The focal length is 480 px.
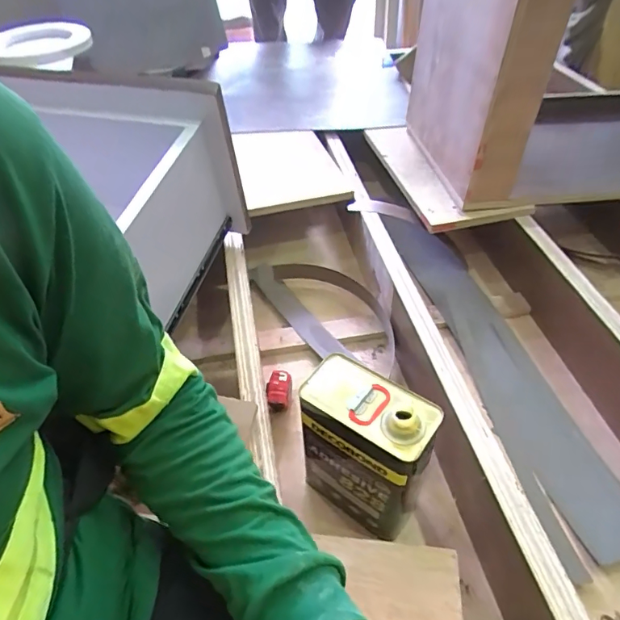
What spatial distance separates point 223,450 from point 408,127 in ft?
3.378

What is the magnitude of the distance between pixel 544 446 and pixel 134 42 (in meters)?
1.678

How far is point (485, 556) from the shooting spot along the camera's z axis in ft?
2.167

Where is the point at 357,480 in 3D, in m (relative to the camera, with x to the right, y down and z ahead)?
(0.062, 0.225, 0.632)

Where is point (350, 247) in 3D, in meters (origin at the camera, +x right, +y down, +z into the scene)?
(0.100, -0.153, 1.172)

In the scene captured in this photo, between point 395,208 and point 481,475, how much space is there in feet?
2.043

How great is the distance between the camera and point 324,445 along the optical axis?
637mm

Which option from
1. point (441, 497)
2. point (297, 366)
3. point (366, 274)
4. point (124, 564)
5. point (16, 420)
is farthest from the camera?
point (366, 274)

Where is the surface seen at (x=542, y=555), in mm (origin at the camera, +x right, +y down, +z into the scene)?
(261, 274, 537)

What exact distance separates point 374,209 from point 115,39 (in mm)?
1158

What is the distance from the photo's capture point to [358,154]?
4.304ft

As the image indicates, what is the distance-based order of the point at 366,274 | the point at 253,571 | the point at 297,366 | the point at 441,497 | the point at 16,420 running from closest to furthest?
the point at 16,420 → the point at 253,571 → the point at 441,497 → the point at 297,366 → the point at 366,274

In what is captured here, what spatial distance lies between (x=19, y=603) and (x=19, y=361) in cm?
13.2

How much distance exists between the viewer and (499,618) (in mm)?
633

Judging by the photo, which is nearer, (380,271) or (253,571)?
(253,571)

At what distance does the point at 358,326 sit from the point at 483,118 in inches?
18.11

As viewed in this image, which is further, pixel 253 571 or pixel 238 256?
pixel 238 256

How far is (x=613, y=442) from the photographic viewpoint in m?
0.763

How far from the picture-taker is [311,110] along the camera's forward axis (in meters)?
1.289

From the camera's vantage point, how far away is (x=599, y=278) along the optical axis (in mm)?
1007

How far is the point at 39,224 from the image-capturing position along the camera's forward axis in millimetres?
236

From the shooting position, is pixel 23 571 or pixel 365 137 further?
pixel 365 137

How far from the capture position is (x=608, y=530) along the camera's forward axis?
0.700 meters
